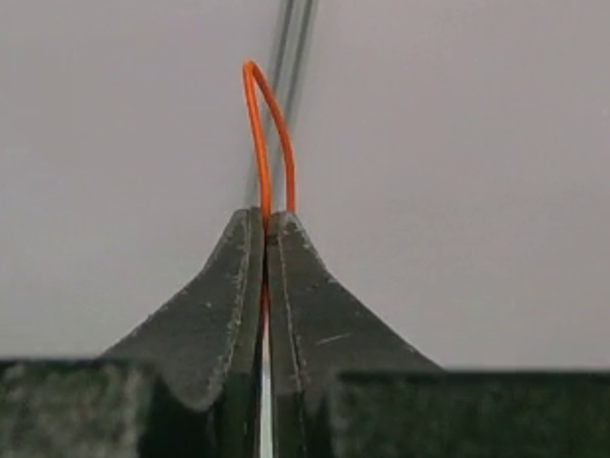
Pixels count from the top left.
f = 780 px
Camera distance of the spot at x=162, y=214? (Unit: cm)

About 88.0 centimeters.

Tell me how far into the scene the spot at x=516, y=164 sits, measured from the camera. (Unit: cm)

About 71.8 centimeters.

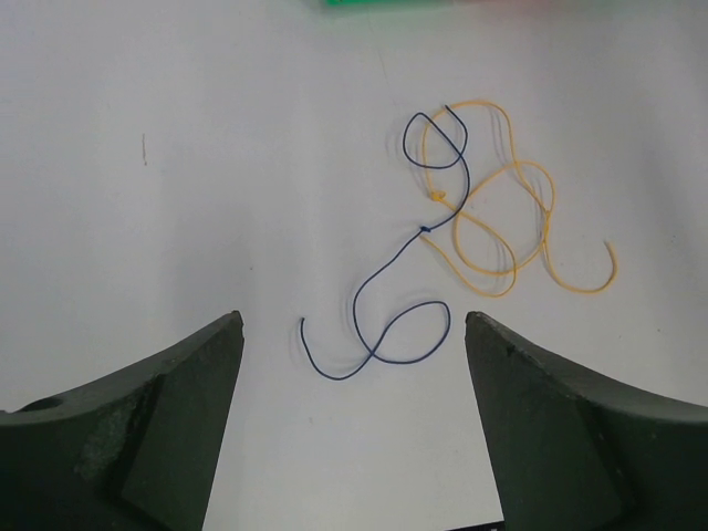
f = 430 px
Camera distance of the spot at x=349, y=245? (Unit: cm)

About 34.8 centimeters.

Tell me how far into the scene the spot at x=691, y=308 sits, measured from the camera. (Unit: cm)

About 38.7 centimeters.

